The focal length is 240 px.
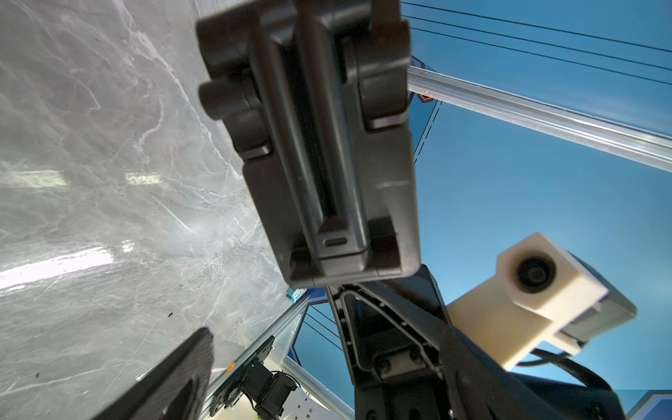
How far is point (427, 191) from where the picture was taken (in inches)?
26.15

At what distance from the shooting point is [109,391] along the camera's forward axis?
9.76 inches

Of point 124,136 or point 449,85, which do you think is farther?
point 449,85

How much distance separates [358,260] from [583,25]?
0.43m

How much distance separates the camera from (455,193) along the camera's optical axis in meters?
0.64

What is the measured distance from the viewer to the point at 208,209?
0.870 feet

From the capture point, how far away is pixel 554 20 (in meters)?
0.30

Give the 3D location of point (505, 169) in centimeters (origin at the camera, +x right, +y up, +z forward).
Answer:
(44.0, 8.6, 58.3)

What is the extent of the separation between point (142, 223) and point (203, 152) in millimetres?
79

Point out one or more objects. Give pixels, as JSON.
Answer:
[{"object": "stand", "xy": [328, 164]}]

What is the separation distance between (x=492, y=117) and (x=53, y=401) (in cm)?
83.2

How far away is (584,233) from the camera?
0.54 metres

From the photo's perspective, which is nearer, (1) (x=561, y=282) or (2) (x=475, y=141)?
(1) (x=561, y=282)

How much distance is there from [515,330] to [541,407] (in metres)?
0.08

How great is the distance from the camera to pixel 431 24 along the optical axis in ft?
1.35

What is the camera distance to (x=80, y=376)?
21.3cm

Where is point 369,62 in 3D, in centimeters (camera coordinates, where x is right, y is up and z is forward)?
(1.1, 3.5, 6.2)

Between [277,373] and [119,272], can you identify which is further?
[277,373]
